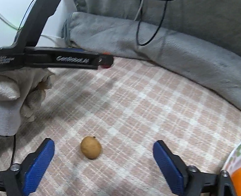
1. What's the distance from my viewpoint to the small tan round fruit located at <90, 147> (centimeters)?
15.0
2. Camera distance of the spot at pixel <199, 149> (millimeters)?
154
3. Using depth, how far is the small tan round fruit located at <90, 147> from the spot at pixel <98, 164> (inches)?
1.1
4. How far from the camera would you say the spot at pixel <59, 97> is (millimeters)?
232
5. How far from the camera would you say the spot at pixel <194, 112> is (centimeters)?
18.9
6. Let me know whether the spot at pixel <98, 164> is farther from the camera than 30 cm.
no
